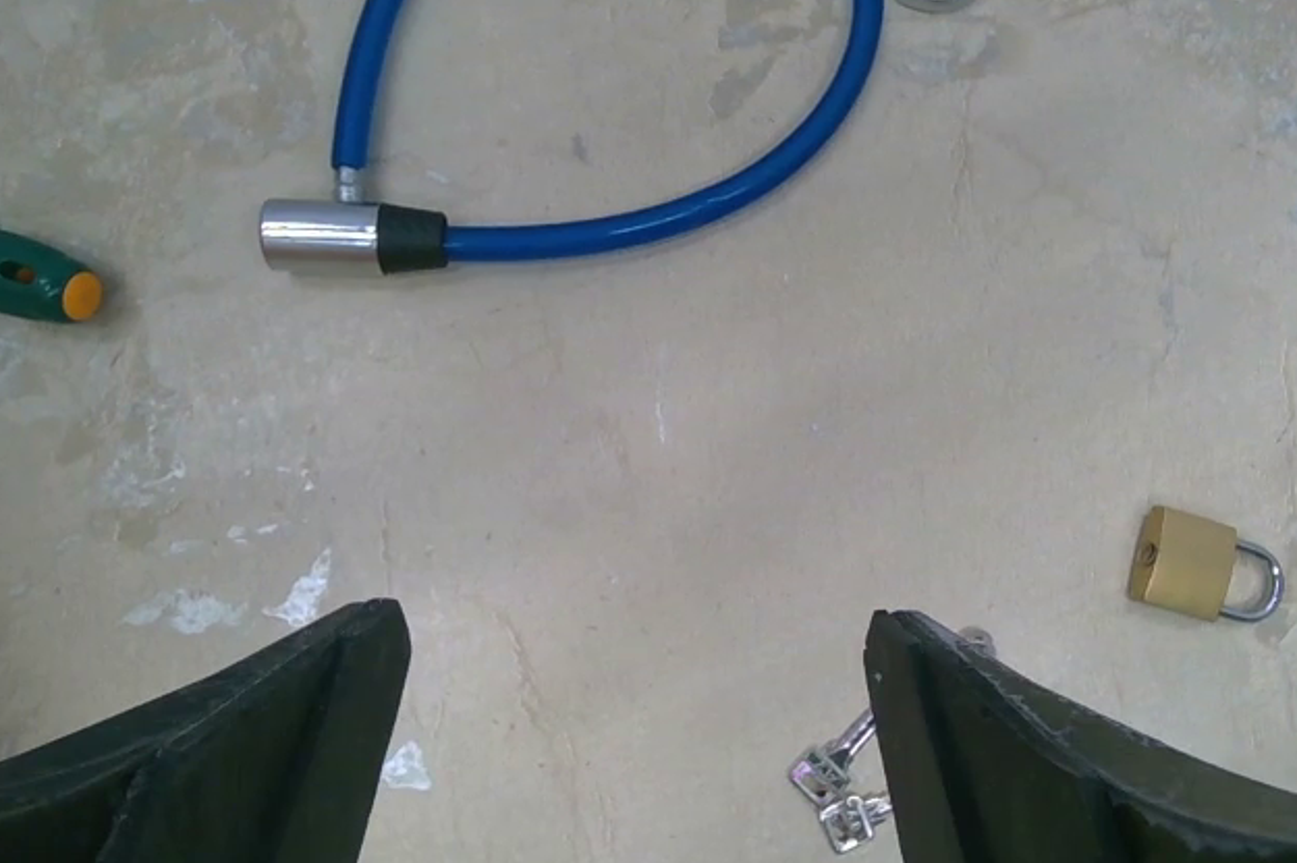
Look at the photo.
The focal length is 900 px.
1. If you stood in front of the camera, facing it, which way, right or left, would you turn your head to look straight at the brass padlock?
left
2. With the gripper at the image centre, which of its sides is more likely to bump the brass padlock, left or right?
right
